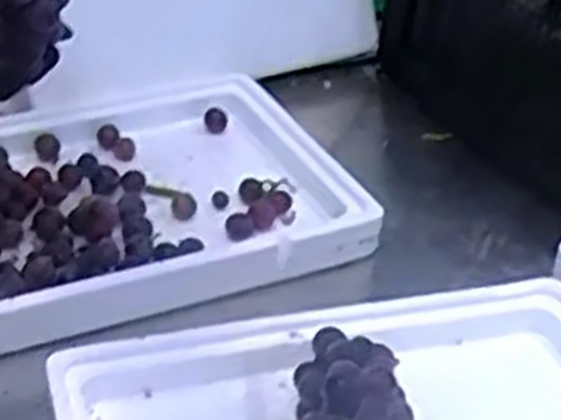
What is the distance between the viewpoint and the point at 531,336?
88.8 cm

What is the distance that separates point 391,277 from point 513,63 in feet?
0.99

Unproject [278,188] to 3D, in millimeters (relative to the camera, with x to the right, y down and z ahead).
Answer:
(-2, -21, 1044)

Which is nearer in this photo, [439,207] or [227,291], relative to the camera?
[227,291]

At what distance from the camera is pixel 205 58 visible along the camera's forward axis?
1219 mm

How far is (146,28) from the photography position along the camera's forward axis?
117.5 cm

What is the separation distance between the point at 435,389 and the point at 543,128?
0.35m

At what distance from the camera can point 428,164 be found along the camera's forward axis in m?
1.18

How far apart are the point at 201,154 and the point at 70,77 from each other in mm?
170

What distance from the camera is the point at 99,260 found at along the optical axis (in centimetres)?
90.2

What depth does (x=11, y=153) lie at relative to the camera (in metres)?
1.06

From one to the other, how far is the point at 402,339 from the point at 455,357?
4.7 cm

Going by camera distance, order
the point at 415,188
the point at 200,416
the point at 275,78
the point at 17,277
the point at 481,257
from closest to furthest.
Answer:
the point at 200,416
the point at 17,277
the point at 481,257
the point at 415,188
the point at 275,78

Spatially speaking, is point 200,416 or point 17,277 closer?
point 200,416

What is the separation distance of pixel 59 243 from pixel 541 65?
53.1 cm

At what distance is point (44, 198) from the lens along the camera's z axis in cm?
99.8

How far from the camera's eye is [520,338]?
2.912 feet

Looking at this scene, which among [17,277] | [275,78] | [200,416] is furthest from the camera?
[275,78]

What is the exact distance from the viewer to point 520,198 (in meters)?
1.10

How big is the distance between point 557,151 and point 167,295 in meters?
0.44

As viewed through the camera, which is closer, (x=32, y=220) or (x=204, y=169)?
(x=32, y=220)

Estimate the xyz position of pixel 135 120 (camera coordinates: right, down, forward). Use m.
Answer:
(-0.162, -0.101, 1.150)

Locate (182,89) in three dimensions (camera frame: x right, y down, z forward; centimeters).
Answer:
(-11.5, -14.0, 120.3)
